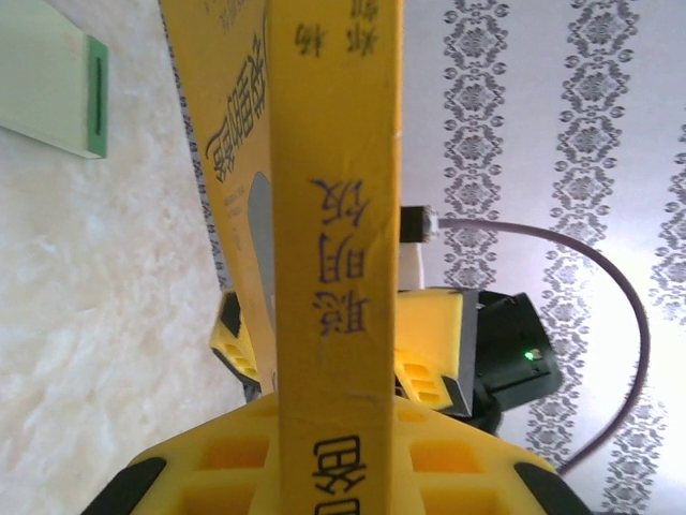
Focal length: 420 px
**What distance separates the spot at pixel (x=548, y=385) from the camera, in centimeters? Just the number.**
28.6

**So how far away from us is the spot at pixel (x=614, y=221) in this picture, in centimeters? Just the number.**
53.8

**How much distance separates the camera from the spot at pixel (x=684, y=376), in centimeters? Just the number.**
60.7

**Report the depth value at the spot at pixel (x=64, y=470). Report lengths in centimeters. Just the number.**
30.5

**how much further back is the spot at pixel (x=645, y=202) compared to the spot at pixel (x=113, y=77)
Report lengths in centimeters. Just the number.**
15.1

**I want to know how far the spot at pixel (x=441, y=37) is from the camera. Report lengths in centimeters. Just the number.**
48.8

